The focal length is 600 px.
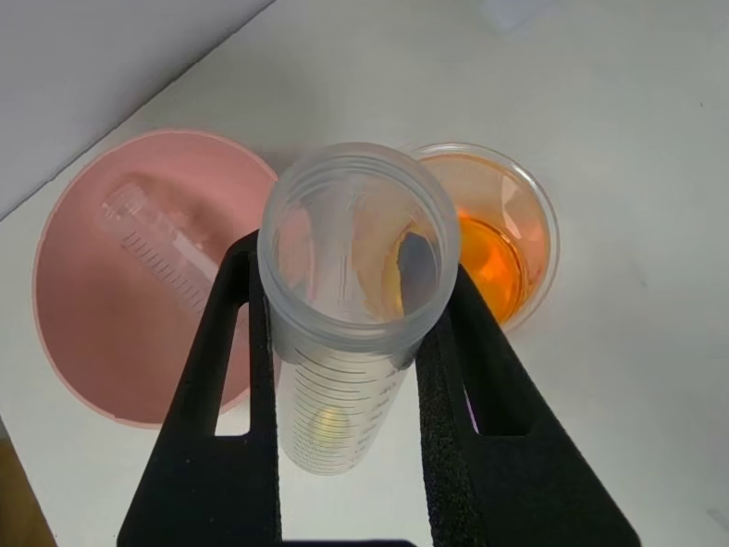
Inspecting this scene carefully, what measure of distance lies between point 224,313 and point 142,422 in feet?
0.652

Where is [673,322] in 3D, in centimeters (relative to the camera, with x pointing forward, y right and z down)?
(31.8, 15.2, 2.4)

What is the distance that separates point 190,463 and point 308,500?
11.08 inches

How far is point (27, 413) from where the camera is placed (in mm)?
366

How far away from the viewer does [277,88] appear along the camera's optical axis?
1.214 ft

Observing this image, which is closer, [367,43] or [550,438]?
[550,438]

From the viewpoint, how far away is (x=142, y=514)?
2.62 inches

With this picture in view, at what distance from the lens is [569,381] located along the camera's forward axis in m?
0.322

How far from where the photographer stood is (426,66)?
356 mm

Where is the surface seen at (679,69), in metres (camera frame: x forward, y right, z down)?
(0.333, 0.163, -0.106)

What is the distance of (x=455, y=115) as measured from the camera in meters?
0.350

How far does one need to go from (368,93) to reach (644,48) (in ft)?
0.485

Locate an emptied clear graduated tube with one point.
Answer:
[348,314]

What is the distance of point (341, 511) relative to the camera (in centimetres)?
33.1

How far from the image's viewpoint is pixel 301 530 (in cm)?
33.5

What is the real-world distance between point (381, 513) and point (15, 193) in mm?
310

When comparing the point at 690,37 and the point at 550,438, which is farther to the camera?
the point at 690,37

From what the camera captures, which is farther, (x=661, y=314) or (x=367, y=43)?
(x=367, y=43)
